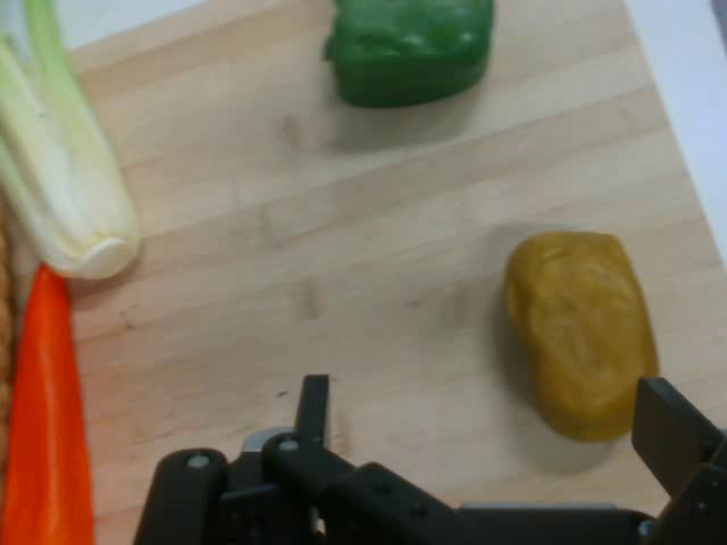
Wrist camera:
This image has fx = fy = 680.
Please tell me the depth of pixel [323, 115] as seen from the camera. A rough figure will do. Spell it out.
Thirty-nine centimetres
Locate any pepper with one point.
[412, 48]
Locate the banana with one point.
No banana in this image
What's the depth of pixel [5, 85] in this frame? A rough figure will do. Spell it out.
Forty centimetres
Any board in view? (yes/no)
Yes
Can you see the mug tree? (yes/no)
No
Give the pixel coordinates of the celery.
[63, 182]
